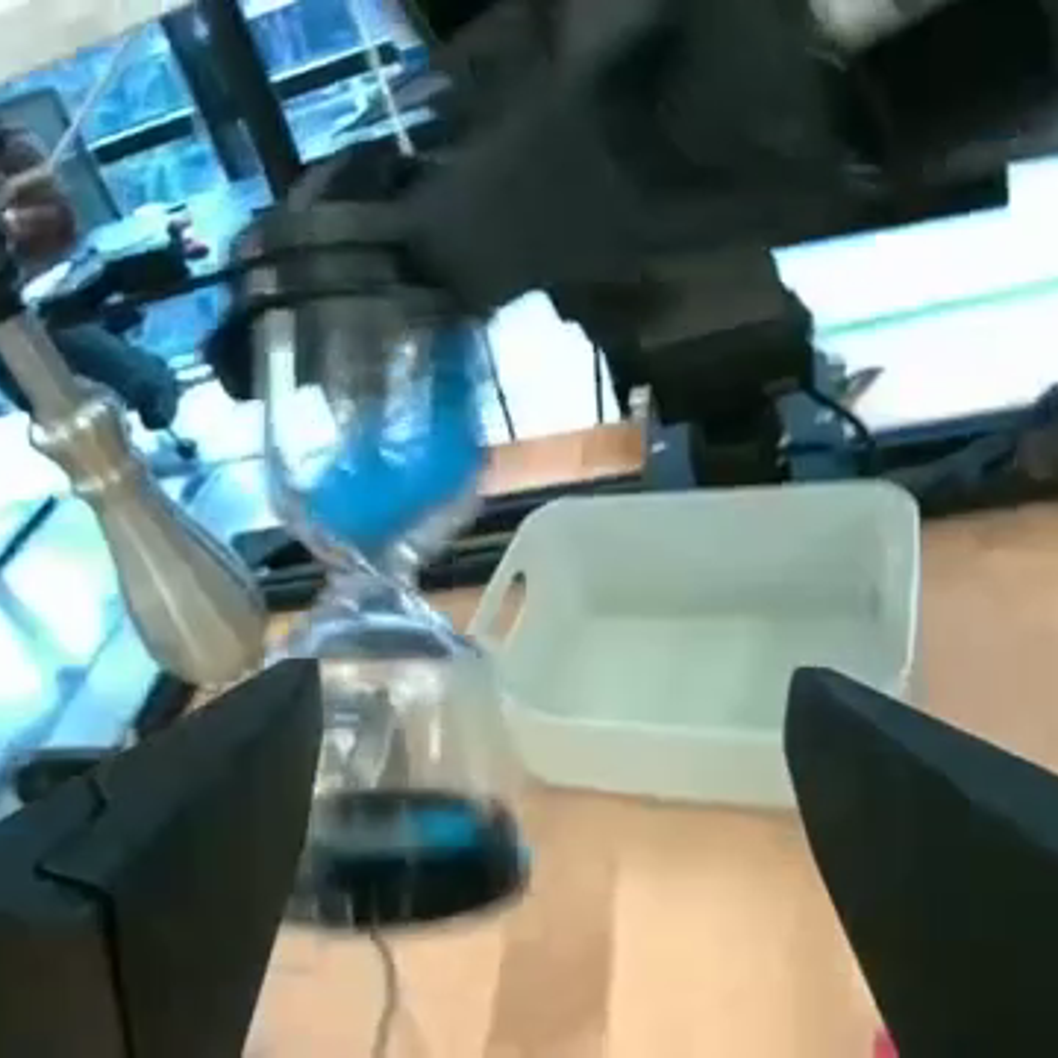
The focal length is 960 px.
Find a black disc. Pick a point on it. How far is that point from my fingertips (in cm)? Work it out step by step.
Where the fingertips would meet: pixel (549, 704), depth ≈ 11.0 cm
Black disc: pixel (415, 856), depth ≈ 13.5 cm
Ahead = object depth - fingertip depth = 13.5 - 11.0 = 2.5 cm
Right of the fingertips ≈ -1.7 cm
Down from the fingertips ≈ 2.6 cm
Straight-line distance = sqrt(ahead^2 + right^2 + down^2) = sqrt(2.5^2 + (-1.7)^2 + 2.6^2) = 4.0 cm
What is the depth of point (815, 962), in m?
0.361
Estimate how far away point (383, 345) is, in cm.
14.3
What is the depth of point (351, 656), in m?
0.142
